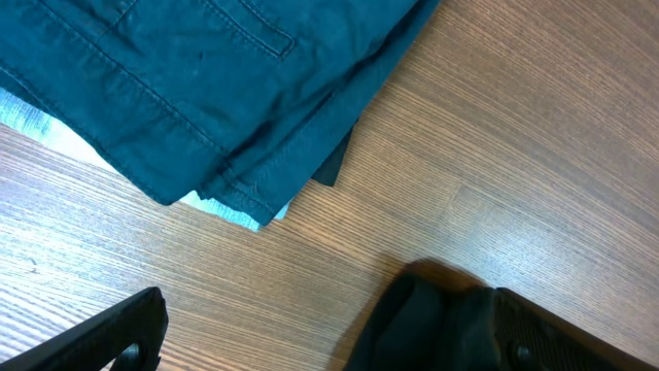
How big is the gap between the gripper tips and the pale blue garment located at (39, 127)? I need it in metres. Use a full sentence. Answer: From the end effector fingertips to the pale blue garment located at (39, 127) it is 0.221 metres.
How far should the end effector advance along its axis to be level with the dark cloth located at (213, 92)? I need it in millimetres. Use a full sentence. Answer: Only counting the approach direction, the dark cloth located at (213, 92) is forward of the fingertip plane by 93 millimetres.
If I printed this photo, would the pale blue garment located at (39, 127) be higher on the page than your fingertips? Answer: Yes.
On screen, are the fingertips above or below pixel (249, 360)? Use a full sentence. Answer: The fingertips appear above pixel (249, 360) in the camera image.
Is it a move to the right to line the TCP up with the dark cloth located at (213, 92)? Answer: no
